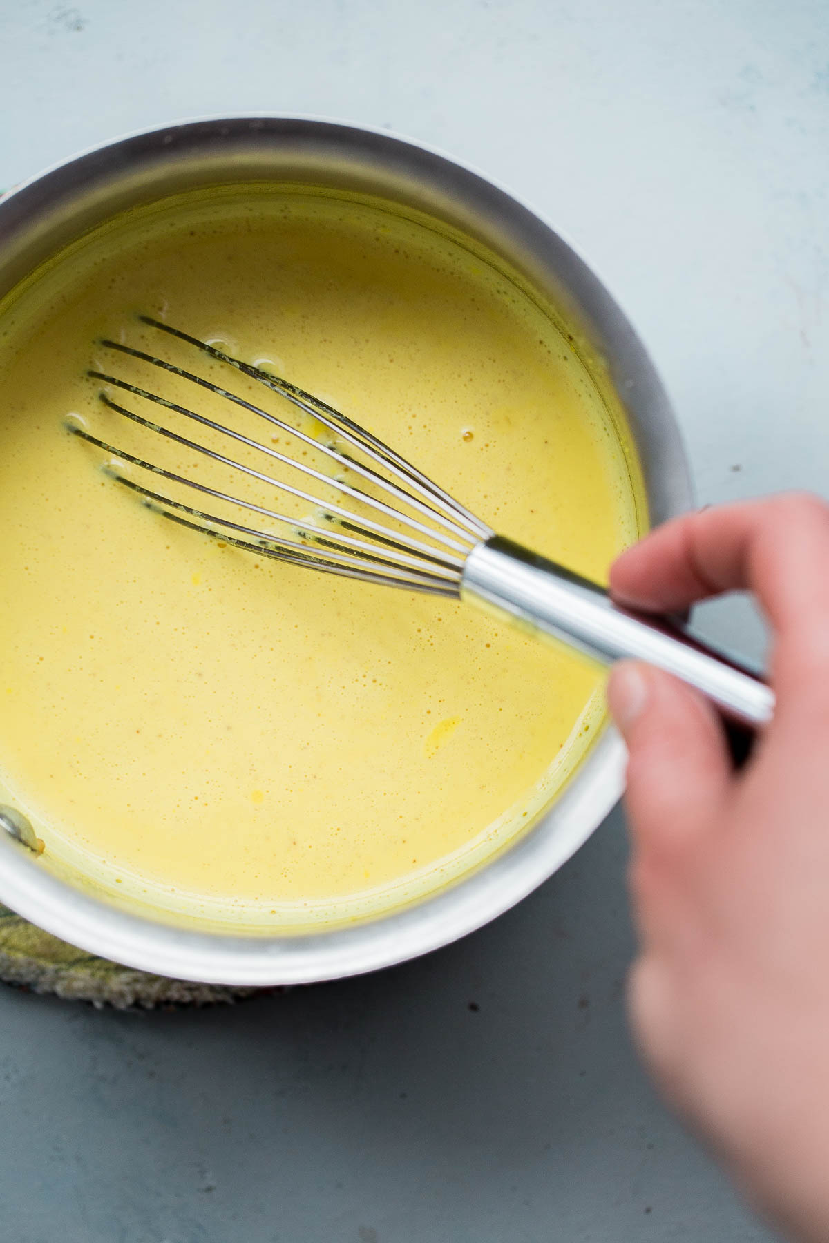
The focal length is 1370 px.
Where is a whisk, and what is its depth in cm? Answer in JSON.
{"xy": [390, 525], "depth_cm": 41.3}
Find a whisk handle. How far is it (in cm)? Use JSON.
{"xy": [606, 625], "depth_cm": 31.0}
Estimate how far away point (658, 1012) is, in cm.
26.6
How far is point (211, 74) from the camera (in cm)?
42.3
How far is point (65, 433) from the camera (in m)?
0.415
